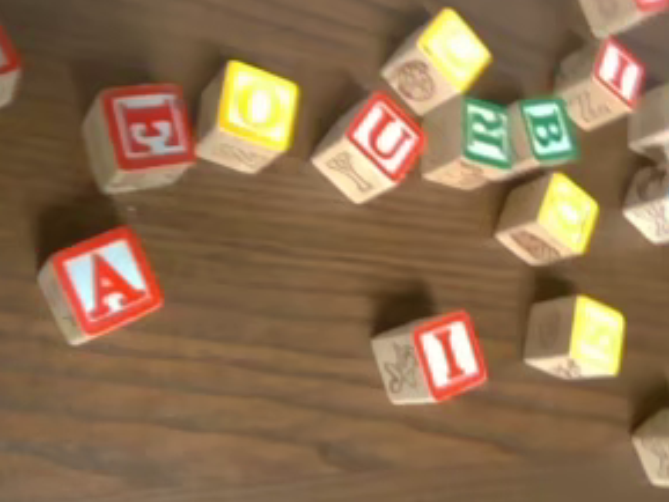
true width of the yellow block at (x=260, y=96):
0.030 m
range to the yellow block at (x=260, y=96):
0.284 m
